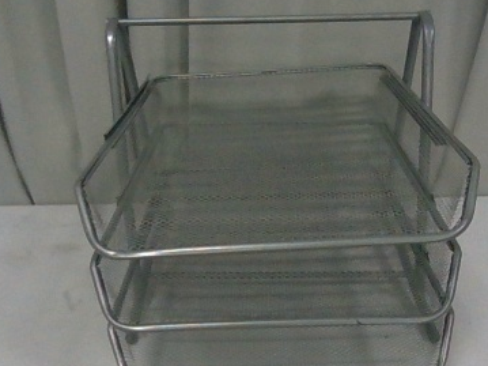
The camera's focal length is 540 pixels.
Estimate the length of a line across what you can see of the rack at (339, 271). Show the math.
Physical size ≈ 24.9 cm
Edge pixels: (79, 206), (473, 198)
Apparent size = √((473 - 79)² + (206 - 198)²) = 394 px
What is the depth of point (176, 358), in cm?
47.9
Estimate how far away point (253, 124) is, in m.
0.670
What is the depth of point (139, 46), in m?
0.611
